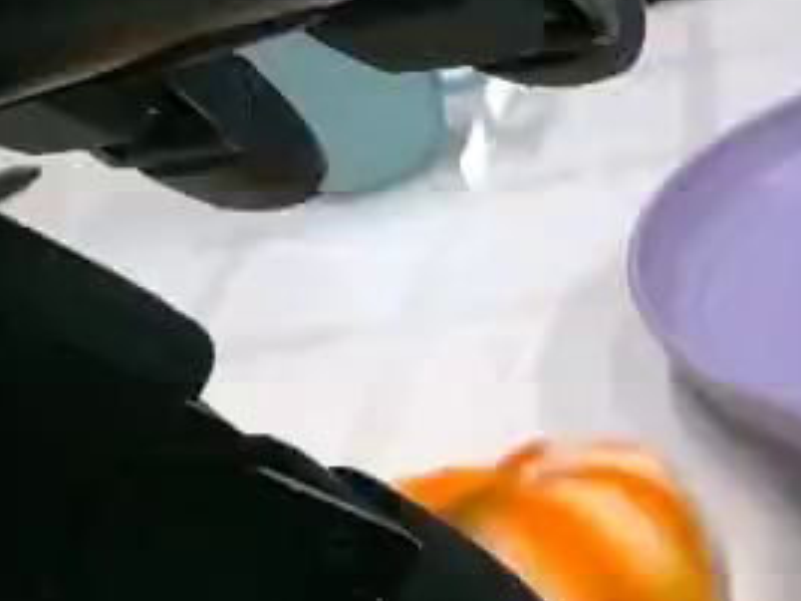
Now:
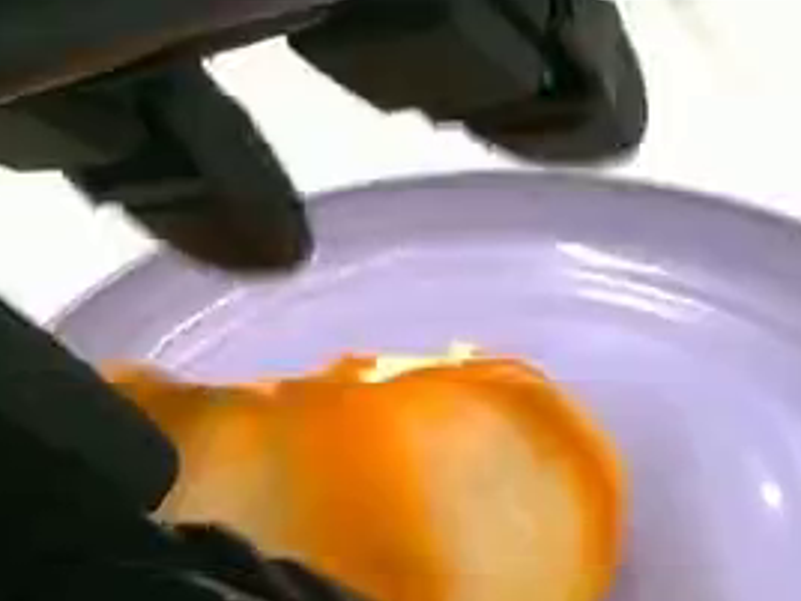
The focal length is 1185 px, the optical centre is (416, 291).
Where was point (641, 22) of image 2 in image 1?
out of view
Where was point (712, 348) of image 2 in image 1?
out of view
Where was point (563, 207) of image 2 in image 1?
out of view
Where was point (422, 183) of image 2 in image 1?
out of view
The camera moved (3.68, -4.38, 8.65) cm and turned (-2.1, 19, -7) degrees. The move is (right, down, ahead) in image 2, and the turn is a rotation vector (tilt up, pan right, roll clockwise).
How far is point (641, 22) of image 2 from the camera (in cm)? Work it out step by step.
Match in image 1: out of view, so can't triangulate
Depth ≈ 46.0 cm
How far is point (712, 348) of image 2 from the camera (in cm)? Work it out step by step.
Match in image 1: out of view, so can't triangulate
Depth ≈ 26.2 cm
